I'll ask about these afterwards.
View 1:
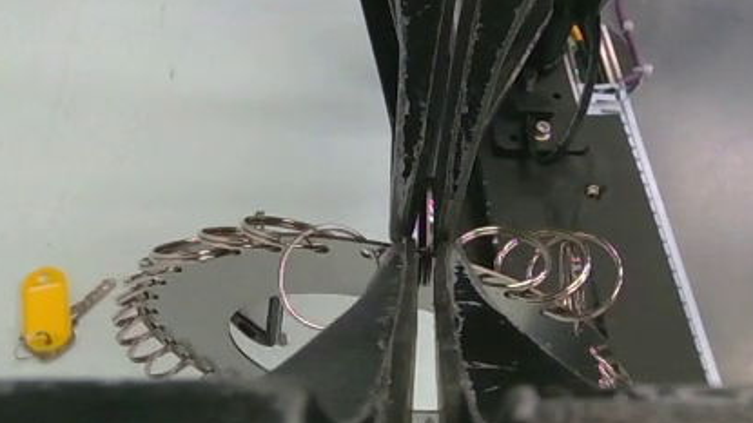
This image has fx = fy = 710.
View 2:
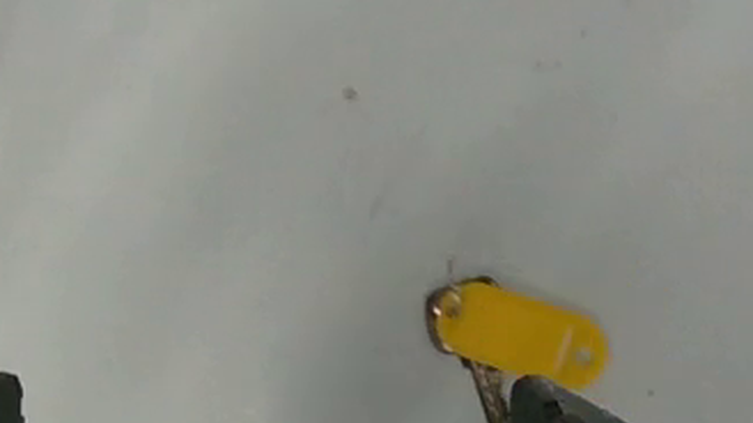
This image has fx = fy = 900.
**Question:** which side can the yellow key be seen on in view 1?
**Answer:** left

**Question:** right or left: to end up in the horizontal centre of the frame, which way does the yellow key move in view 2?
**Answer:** left

